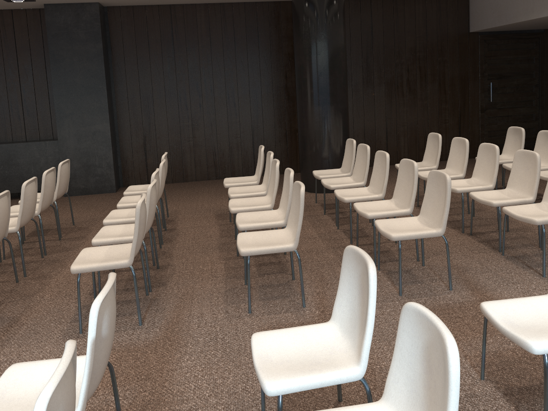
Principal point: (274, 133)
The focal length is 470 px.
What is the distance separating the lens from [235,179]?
244 inches

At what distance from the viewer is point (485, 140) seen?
9306mm

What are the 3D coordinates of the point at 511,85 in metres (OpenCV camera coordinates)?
(4.70, -0.94, 9.27)

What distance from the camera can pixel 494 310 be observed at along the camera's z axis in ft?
7.92

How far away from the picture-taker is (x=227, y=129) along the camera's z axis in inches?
335

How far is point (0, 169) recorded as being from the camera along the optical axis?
7.68 meters

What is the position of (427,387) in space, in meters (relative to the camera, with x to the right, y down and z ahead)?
(0.52, 0.86, 1.58)

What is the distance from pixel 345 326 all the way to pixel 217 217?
401 centimetres

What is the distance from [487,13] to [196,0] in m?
5.16

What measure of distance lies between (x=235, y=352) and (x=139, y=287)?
141 cm

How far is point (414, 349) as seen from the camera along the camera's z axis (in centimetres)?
166

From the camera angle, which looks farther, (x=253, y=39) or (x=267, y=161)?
(x=253, y=39)

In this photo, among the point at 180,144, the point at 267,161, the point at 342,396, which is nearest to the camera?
the point at 342,396

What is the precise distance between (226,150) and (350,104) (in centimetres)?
247

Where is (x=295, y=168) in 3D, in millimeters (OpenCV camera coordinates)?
(405, 669, 8770)

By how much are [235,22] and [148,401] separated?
672 centimetres

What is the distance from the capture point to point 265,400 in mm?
2529

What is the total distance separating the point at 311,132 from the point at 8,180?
5.03m

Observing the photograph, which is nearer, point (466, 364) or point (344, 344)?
point (344, 344)

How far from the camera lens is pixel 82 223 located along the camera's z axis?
6171 millimetres

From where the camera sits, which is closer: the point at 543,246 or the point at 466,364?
the point at 466,364

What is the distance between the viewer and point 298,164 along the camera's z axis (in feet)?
28.8

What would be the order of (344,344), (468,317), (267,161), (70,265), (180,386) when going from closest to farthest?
(344,344)
(180,386)
(468,317)
(70,265)
(267,161)
